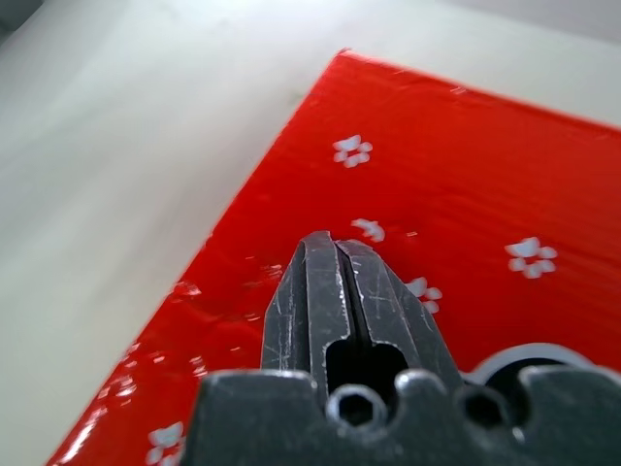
Euclidean the surface at 545,223–the surface at 446,207: 1.0 inches
the surface at 386,188 range from camera: 4.6 inches
camera-to-surface at 545,223 distance: 4.1 inches
